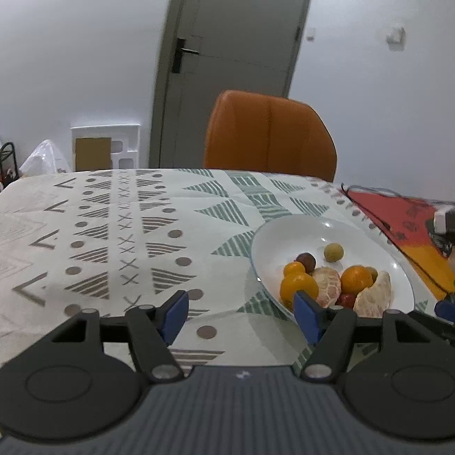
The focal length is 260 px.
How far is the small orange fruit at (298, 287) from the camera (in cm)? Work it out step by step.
True size ≈ 3.7 cm
Endpoints: (280, 294), (316, 282)
Size in the image = √((316 - 280)² + (294 - 282)²) = 38 px
Depth = focal length · true size / size in the image = 260 · 3.7 / 38 = 25.3 cm
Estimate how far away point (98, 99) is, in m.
1.253
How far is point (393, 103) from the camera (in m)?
0.859
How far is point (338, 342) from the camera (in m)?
0.073
